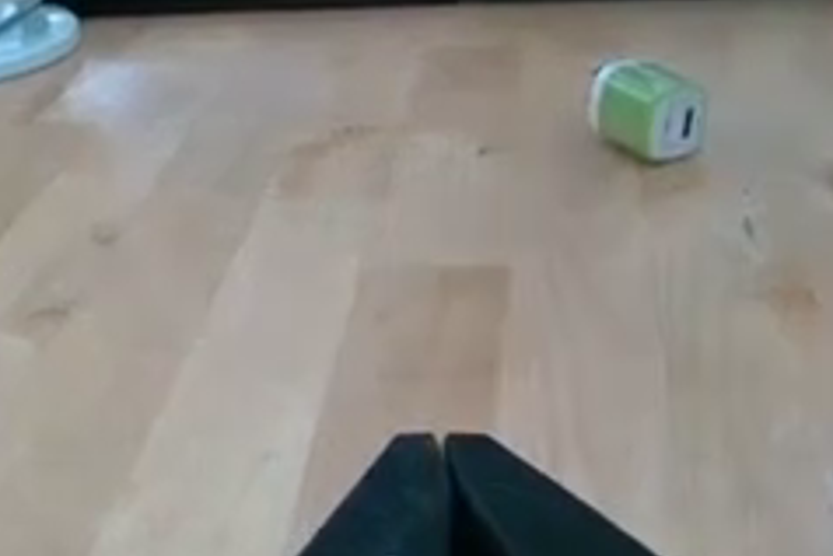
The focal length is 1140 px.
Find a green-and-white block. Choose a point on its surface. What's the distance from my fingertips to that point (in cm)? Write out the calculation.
Where the fingertips would meet: at (432, 472), depth: about 11.0 cm
Green-and-white block: at (642, 106), depth: about 41.9 cm
Forward = object depth - fingertip depth = 41.9 - 11.0 = 30.9 cm
Right of the fingertips: about 10.6 cm
Down from the fingertips: about -8.1 cm
Distance = sqrt(forward^2 + right^2 + down^2) = sqrt(30.9^2 + 10.6^2 + (-8.1)^2) = 33.7 cm
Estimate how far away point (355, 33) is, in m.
0.589
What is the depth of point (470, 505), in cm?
8.8
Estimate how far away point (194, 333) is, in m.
0.356
